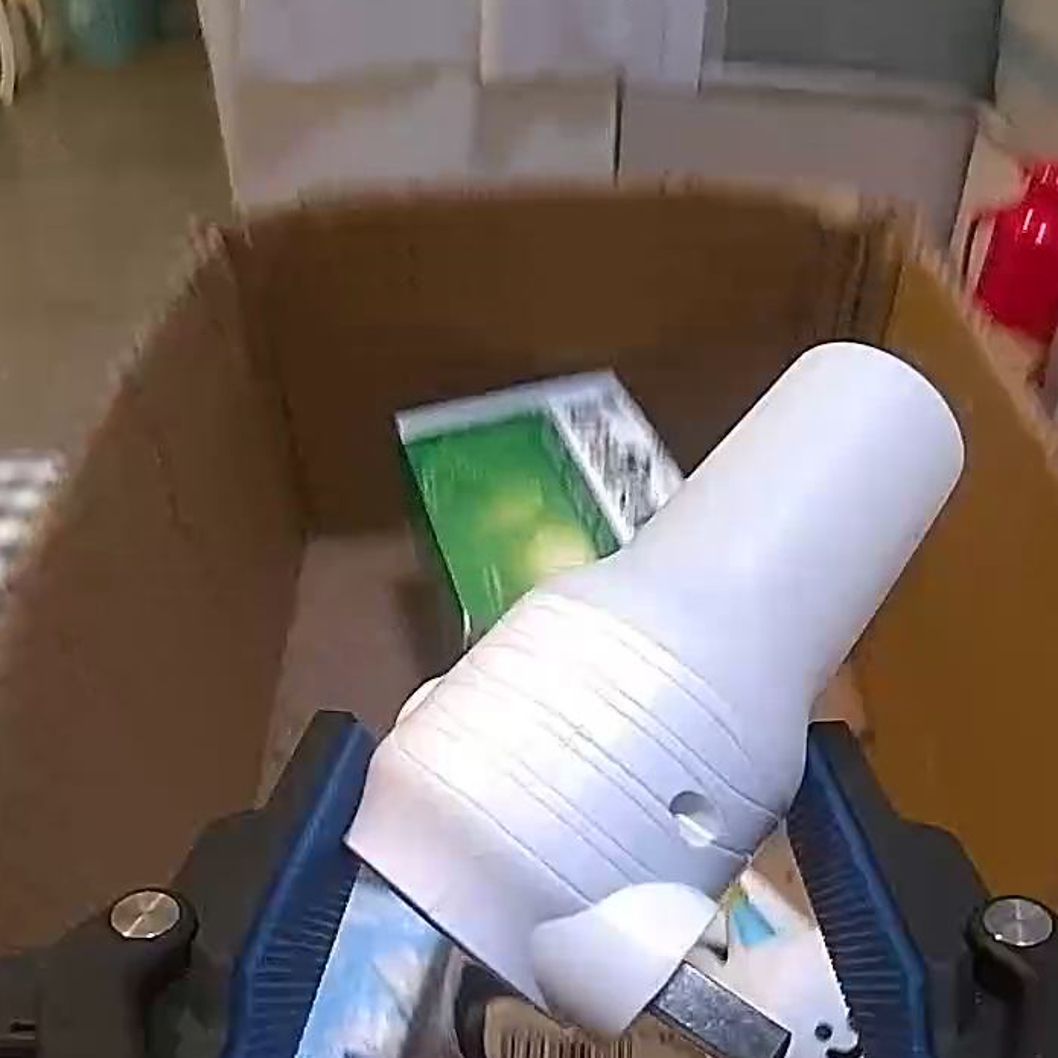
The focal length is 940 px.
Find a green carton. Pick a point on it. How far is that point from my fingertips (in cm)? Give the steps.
Where the fingertips would meet: at (590, 751), depth ≈ 12.9 cm
Green carton: at (521, 493), depth ≈ 27.8 cm
Ahead = object depth − fingertip depth = 27.8 − 12.9 = 14.9 cm
Right of the fingertips ≈ -1.9 cm
Down from the fingertips ≈ -3.6 cm
Distance = √(ahead² + right² + down²) = √(14.9² + (-1.9)² + (-3.6)²) = 15.4 cm
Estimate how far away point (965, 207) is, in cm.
142.4
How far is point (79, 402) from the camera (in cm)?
118.6
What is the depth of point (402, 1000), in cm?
22.0
